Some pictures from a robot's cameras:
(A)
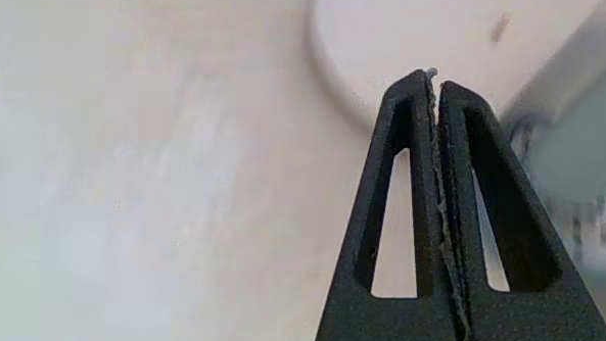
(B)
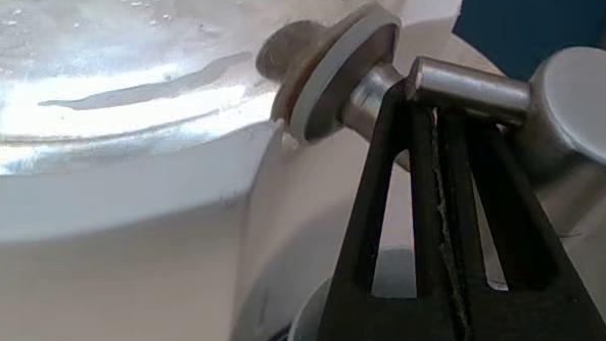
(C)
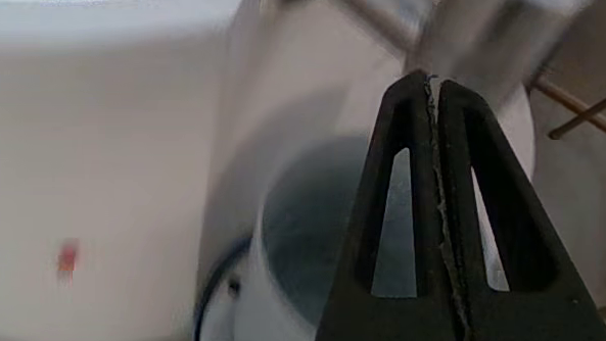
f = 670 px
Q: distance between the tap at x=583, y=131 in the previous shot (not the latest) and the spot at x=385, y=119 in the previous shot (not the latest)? 3.6 centimetres.
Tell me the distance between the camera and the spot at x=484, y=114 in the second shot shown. 12.0 centimetres.
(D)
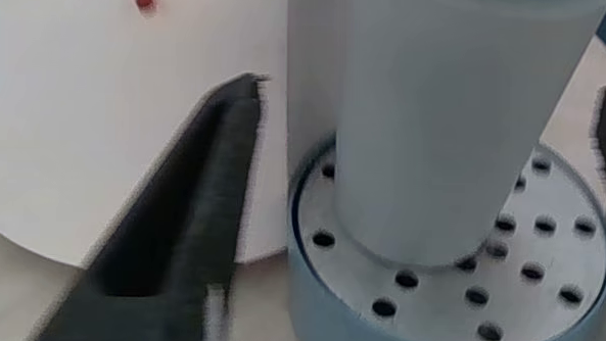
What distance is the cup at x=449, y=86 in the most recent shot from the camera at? 18.2 centimetres.
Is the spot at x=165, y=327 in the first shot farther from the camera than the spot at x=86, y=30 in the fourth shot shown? Yes.
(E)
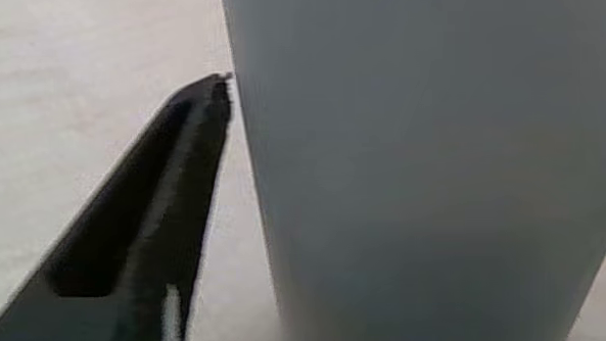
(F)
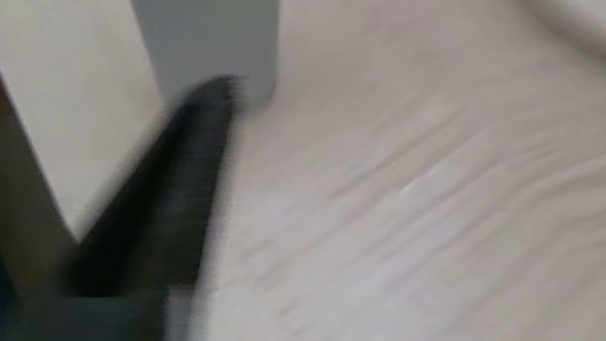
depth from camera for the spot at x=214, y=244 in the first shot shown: 41.1 centimetres.
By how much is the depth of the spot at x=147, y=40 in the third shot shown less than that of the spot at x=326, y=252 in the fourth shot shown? 10.0 centimetres.
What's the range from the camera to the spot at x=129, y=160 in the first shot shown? 42.5 centimetres.
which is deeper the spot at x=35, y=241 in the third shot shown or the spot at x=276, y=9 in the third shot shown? The spot at x=35, y=241 in the third shot shown.
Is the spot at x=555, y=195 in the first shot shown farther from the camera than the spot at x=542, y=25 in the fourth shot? Yes.
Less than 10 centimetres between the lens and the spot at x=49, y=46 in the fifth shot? No.
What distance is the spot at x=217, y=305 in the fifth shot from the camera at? 16.9 centimetres.
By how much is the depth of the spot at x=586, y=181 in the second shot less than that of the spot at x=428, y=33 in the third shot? 4.2 centimetres.
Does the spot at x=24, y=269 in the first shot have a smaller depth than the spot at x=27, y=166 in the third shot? No.
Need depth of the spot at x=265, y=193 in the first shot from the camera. 44.1 centimetres.
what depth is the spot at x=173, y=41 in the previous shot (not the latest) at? 28.5 centimetres.
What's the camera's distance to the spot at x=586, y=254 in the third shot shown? 123.0 centimetres.
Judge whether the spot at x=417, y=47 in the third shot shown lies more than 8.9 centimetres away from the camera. Yes.
